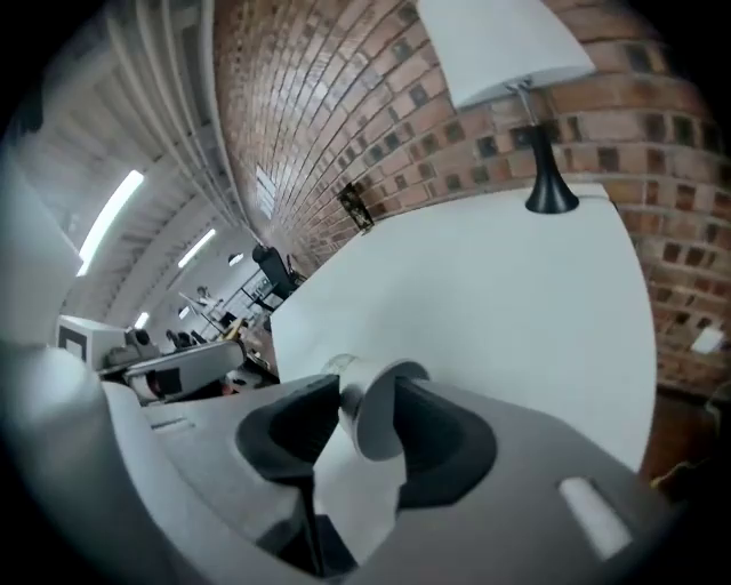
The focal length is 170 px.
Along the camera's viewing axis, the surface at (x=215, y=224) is 3365 millimeters out.
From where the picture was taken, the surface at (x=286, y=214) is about 1590 millimeters away.
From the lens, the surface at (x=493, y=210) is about 287 millimeters away.
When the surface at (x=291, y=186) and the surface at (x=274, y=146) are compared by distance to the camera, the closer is the surface at (x=274, y=146).
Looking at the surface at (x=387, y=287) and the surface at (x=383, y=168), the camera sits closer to the surface at (x=387, y=287).
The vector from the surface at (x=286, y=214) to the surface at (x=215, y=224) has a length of 3594 millimeters.
